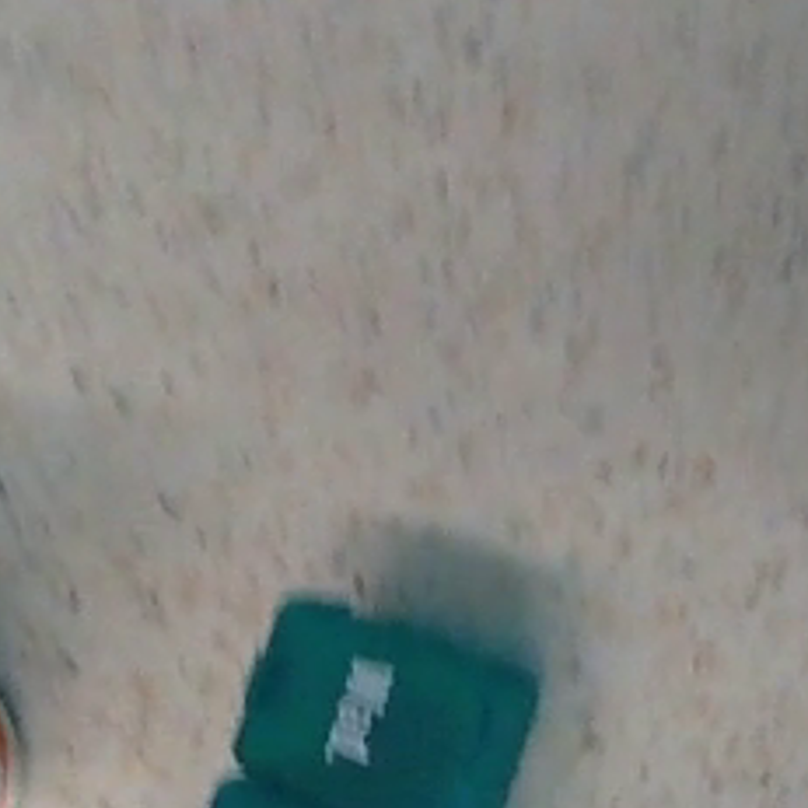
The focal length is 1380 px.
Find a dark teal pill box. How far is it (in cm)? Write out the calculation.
Position in the image: (386, 718)
Opposite edges: (252, 673), (514, 772)
Span in the image = √((514 - 252)² + (772 - 673)²) = 280 px
Physical span ≈ 4.3 cm
Depth = focal length × physical span / span in the image = 1380 × 4.3 / 280 = 21.2 cm
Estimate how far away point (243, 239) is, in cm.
25.5
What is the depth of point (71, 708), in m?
0.248
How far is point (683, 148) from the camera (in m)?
0.227
